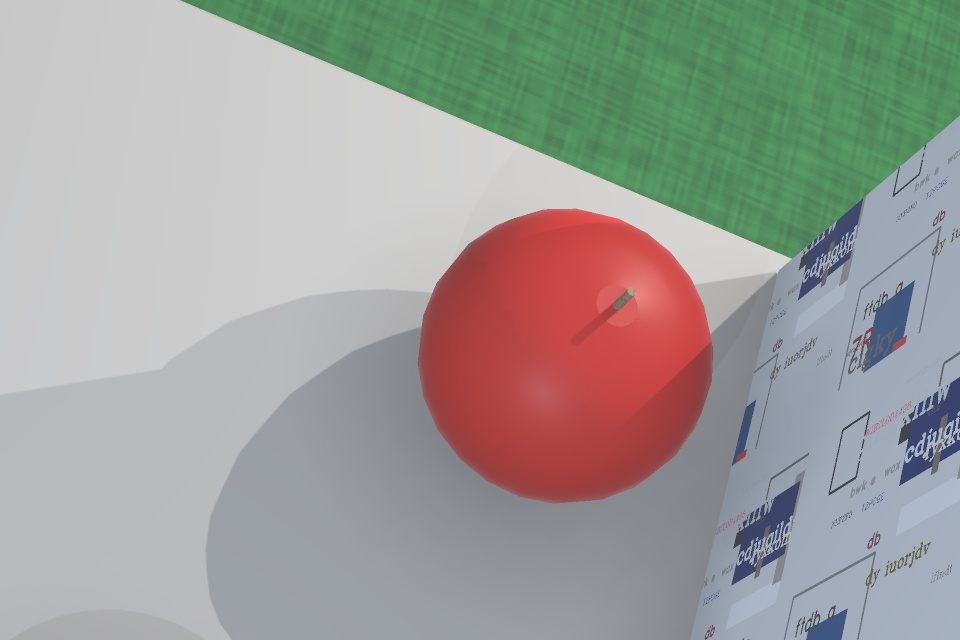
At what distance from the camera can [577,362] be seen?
56.8cm

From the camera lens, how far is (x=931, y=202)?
23.09 inches

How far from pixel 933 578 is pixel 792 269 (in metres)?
0.200

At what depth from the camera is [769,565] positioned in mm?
593

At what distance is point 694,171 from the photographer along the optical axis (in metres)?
1.472

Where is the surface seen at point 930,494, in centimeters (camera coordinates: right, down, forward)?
(10.8, 4.2, 51.1)

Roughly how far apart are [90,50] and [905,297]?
251 millimetres

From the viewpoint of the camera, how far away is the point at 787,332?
65.7cm

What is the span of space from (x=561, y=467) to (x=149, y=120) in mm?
167

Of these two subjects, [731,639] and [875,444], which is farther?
[731,639]

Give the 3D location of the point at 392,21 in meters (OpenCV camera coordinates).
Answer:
(-0.059, -0.201, 1.436)

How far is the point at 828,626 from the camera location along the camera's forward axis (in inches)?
21.18

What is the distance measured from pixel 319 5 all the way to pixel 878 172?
419 mm

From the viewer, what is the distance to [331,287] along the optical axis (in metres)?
0.635

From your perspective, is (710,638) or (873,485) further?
(710,638)

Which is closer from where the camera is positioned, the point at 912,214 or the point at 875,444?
the point at 875,444

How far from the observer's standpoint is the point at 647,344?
57.5 cm

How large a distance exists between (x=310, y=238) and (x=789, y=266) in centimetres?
15.6

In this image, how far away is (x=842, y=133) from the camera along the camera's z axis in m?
1.527

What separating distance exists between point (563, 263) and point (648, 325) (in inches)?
1.12

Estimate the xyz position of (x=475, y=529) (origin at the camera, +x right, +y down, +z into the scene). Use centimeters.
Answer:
(-0.1, 6.1, 62.2)
